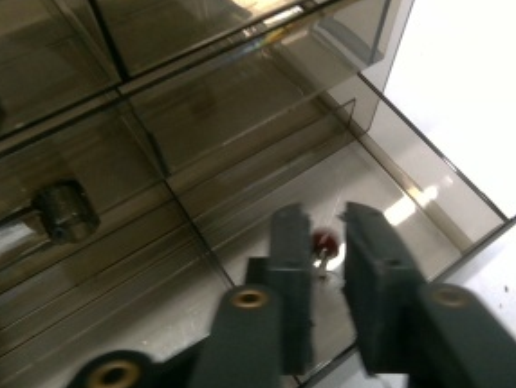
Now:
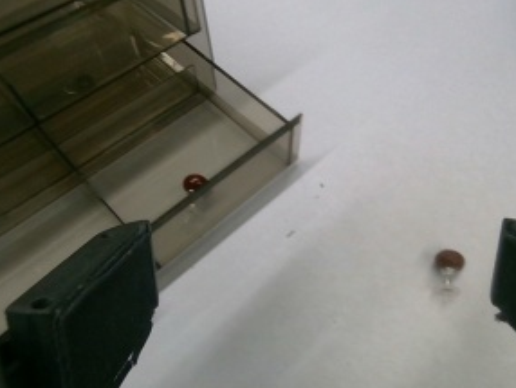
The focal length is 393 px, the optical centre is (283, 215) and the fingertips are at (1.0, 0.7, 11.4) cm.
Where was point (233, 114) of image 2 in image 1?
[388, 164]
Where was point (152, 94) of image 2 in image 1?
[291, 132]
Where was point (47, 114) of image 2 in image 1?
[179, 166]
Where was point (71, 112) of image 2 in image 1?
[204, 164]
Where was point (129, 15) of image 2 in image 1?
[304, 45]
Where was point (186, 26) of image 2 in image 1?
[372, 57]
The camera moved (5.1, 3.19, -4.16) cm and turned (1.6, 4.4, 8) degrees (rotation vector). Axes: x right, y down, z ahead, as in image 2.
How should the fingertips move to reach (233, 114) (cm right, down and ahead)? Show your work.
Match in image 1: (388, 164)
Lens distortion: small
Corrected for the turn = (388, 164) rotated by (-1.6, -4.4, -8) degrees = (349, 164)
Parallax in x = 349 - 233 = 116 px
Pixels from centre = 349 - 283 = 66 px
Depth = (focal length * move right - pixels from centre * move ahead) / parallax = (393 * 5.1 - 66 * (-4.16)) / 116 = (2004.3 - (-274.56)) / 116 = 2278.86 / 116 = 19.6 cm
Right of the camera = (x - centre x) * depth / focal length = (233 - 283) * 19.6 / 393 = -2.5 cm
Down from the camera = (y - centre y) * depth / focal length = (114 - 215) * 19.6 / 393 = -5.0 cm
From the fingertips = (right, down, depth) - fingertips = (-2.5, -5.0, 19.6) - (1.0, 0.7, 11.4) = (-3.5, -5.7, 8.2) cm
If I closed now, would that point be between the fingertips? no
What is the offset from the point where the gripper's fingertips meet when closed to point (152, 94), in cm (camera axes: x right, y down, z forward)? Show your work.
Match in image 1: (291, 132)
Lens distortion: small
Corrected for the turn = (291, 132) rotated by (-1.6, -4.4, -8) degrees = (250, 145)
Parallax in x = 250 - 152 = 98 px
Pixels from centre = 250 - 283 = -33 px
Depth = (focal length * move right - pixels from centre * move ahead) / parallax = (393 * 5.1 - (-33) * (-4.16)) / 98 = (2004.3 - 137.28) / 98 = 1867.02 / 98 = 19.1 cm
Right of the camera = (x - centre x) * depth / focal length = (152 - 283) * 19.1 / 393 = -6.4 cm
Down from the camera = (y - centre y) * depth / focal length = (94 - 215) * 19.1 / 393 = -5.9 cm
From the fingertips = (right, down, depth) - fingertips = (-6.4, -5.9, 19.1) - (1.0, 0.7, 11.4) = (-7.4, -6.6, 7.7) cm
If I closed now, would that point be between the fingertips? no
